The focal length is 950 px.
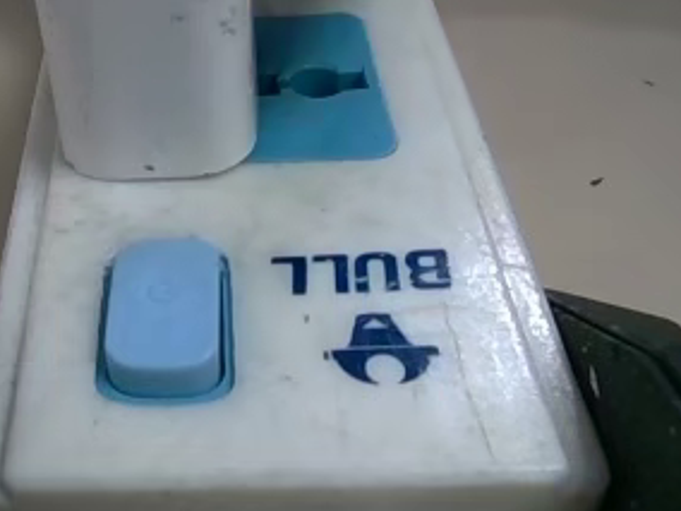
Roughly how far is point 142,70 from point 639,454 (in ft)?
0.20

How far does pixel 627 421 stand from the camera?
0.09 metres

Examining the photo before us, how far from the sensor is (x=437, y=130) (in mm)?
118

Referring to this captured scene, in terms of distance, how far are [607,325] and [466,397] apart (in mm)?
16

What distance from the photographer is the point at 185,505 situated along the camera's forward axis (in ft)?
0.27

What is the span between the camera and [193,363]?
8.5 centimetres

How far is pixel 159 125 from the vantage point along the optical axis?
103mm

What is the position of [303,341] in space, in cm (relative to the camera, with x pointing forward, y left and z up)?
(9.2, 0.4, -0.8)

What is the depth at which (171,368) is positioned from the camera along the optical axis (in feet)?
0.28

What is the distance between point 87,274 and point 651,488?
0.06m

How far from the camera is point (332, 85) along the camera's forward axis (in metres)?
0.12

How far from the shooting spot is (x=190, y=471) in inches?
3.19

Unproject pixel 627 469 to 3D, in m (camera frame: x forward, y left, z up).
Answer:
(0.086, -0.024, -0.018)

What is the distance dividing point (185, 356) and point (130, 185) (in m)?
0.03

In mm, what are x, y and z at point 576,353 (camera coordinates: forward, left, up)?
(96, -22, -10)

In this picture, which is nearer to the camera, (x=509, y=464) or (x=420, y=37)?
(x=509, y=464)

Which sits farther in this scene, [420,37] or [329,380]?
[420,37]

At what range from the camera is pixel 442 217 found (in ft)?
0.35

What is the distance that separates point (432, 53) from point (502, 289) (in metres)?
0.04

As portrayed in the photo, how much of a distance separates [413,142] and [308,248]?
2.3cm
